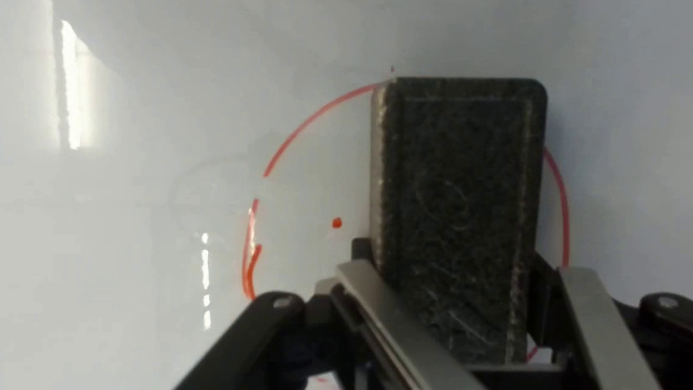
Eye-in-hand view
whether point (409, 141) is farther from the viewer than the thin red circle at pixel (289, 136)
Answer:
Nope
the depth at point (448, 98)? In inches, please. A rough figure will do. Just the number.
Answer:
5
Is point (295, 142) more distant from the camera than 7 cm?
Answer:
Yep
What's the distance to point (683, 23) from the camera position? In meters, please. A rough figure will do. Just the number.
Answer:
0.16
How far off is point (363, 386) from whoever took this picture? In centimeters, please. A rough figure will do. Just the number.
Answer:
10
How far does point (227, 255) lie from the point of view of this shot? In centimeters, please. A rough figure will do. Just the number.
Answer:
17
